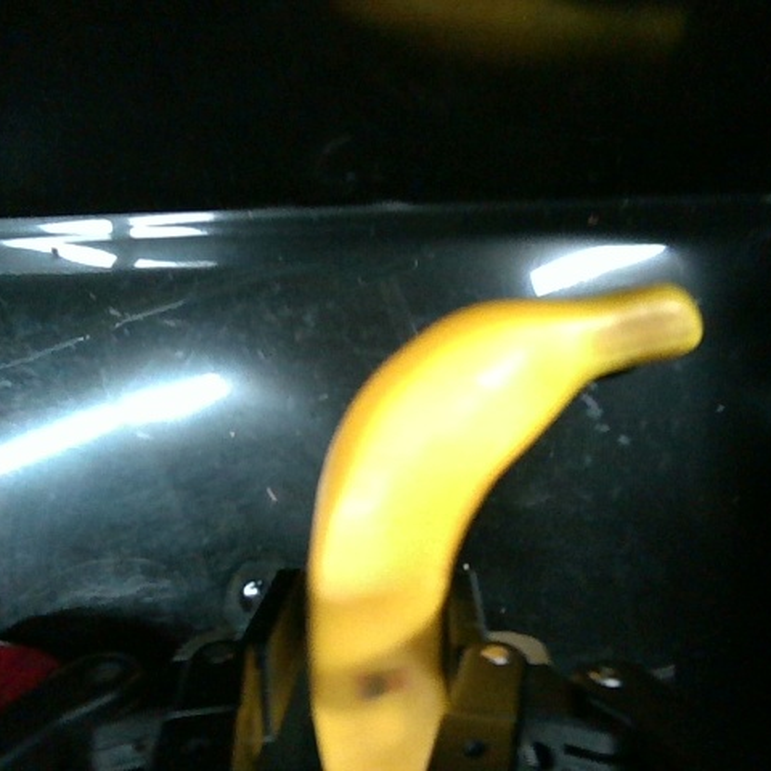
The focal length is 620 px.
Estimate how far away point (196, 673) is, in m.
0.112
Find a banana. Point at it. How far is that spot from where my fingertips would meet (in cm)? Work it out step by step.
Where the fingertips would meet: pixel (372, 627), depth ≈ 16.4 cm
Banana: pixel (450, 410), depth ≈ 13.3 cm
Ahead = object depth − fingertip depth = 13.3 − 16.4 = -3.1 cm
Right of the fingertips ≈ 1.9 cm
Down from the fingertips ≈ -5.8 cm
Total distance = √(ahead² + right² + down²) = √((-3.1)² + 1.9² + (-5.8)²) = 6.8 cm
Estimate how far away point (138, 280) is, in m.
0.173
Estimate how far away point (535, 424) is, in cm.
13.8
